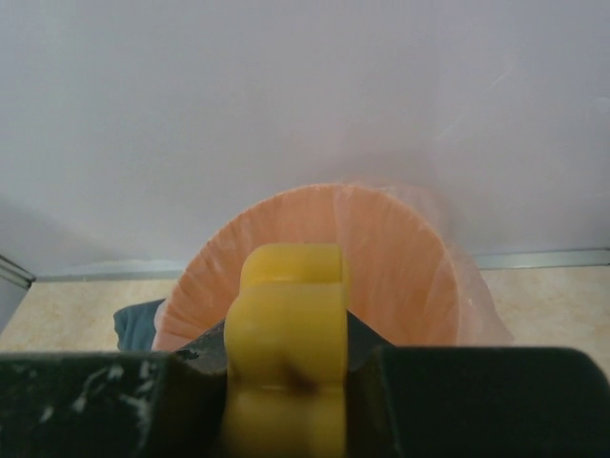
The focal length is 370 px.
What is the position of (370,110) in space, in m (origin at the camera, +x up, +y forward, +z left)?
(0.117, 0.358, -0.063)

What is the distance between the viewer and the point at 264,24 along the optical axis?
0.306 m

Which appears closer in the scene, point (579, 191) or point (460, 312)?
point (460, 312)

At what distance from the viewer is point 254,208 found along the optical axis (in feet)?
1.134

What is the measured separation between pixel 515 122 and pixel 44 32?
448 millimetres

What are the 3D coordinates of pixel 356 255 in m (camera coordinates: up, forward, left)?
(-0.021, 0.348, -0.048)

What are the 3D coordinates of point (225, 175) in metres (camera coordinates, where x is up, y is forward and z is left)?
(0.072, 0.475, 0.101)

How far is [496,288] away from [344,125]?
0.929ft

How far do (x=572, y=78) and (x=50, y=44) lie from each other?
0.470 m

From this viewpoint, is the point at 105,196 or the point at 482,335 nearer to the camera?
the point at 482,335

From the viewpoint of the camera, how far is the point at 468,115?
1.128ft

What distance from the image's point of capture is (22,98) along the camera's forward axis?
422 mm

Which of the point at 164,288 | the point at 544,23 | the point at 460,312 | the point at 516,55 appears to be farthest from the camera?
the point at 164,288

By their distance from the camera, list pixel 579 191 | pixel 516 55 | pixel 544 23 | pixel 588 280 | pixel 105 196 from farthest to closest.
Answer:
pixel 105 196, pixel 588 280, pixel 579 191, pixel 516 55, pixel 544 23

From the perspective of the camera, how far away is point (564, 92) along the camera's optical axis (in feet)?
1.015

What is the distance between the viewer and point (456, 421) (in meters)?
0.033

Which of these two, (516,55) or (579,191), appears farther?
(579,191)

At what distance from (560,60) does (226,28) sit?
271 millimetres

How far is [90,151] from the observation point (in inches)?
18.89

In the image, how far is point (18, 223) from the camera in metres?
0.694

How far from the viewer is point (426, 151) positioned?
0.388 m

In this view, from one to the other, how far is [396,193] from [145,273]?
0.593 meters

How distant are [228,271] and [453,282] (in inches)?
8.00
